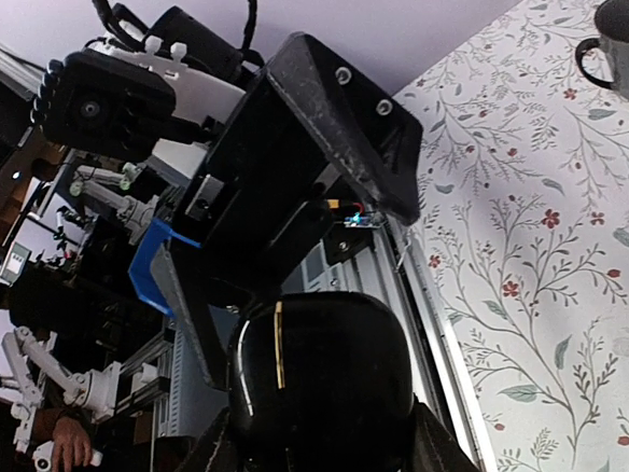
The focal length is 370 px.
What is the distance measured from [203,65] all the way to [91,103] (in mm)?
92

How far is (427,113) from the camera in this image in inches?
19.10

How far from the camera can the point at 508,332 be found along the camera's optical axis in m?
0.277

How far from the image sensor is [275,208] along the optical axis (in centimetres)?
17.4

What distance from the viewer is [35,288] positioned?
211.5cm

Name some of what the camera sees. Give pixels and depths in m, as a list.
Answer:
- charging case (321, 392): 0.075 m

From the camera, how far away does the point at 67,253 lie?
286.6 centimetres

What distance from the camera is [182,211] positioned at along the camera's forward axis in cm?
17.8

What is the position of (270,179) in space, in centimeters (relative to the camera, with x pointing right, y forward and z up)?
(-2.0, 16.4, 2.5)

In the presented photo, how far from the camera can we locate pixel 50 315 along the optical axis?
213.2 cm

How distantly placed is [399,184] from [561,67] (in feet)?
1.384

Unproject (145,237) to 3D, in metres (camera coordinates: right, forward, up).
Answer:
(-0.391, 0.794, -0.004)

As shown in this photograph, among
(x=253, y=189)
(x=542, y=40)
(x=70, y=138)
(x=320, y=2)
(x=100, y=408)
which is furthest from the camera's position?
(x=100, y=408)

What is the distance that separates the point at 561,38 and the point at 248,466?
54.4 centimetres

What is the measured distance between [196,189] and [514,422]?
0.282m

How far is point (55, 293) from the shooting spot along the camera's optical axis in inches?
89.99

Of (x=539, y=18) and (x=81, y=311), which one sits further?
(x=81, y=311)

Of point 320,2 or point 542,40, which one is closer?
point 542,40
